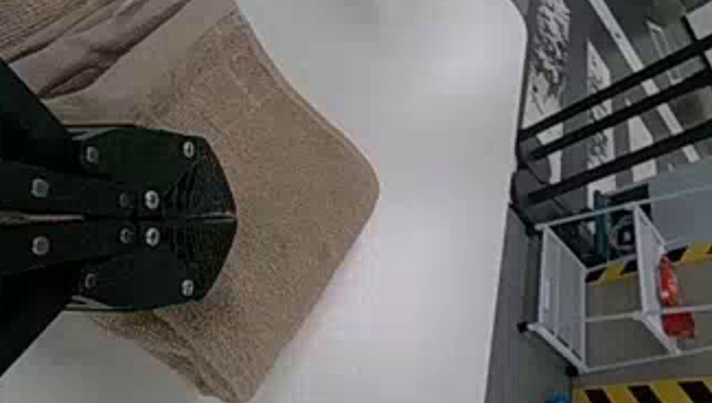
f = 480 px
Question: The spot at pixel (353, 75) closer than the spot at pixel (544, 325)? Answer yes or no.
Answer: Yes

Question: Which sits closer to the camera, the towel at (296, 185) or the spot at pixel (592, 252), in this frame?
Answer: The towel at (296, 185)

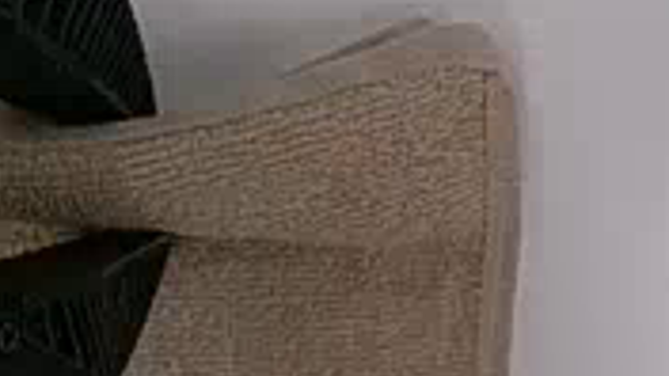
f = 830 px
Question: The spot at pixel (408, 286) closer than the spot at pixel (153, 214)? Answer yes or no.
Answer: No

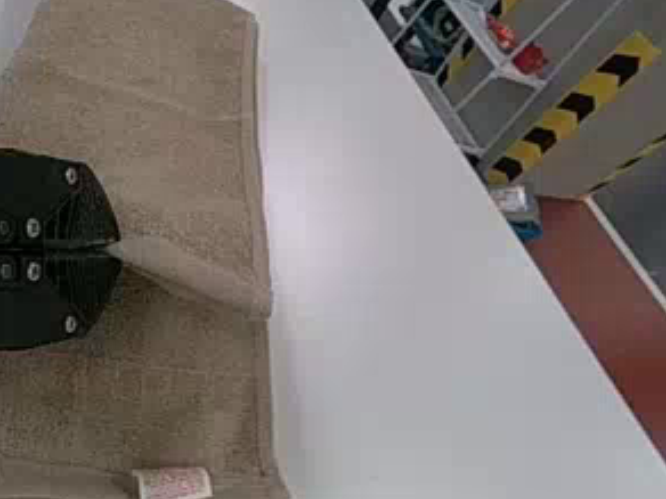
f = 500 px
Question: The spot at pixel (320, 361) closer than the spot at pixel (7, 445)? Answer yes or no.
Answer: No

